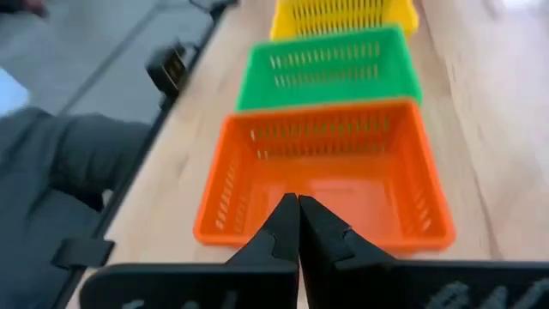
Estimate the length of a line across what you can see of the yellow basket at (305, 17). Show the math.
Real size ≈ 16.4 cm
Edge pixels: (274, 20), (418, 20)
Apparent size = 418 − 274 = 144 px
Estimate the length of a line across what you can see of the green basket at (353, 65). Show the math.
Real size ≈ 15.4 cm
Edge pixels: (246, 71), (412, 64)
Apparent size = √((412 − 246)² + (71 − 64)²) = 166 px
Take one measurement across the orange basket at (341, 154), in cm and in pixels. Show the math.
Real size ≈ 15.7 cm
Edge pixels: (203, 193), (436, 173)
Apparent size = √((436 − 203)² + (193 − 173)²) = 234 px
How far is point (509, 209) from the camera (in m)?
0.210
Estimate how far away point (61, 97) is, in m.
2.041
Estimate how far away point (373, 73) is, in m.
0.309
